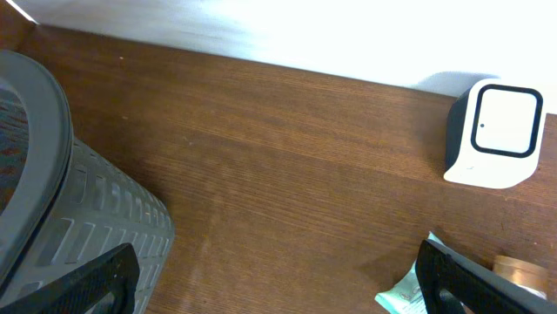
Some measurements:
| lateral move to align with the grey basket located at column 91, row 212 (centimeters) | 13 to the left |
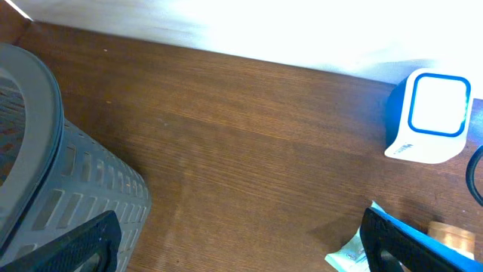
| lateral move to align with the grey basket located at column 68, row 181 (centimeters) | 13 to the left |
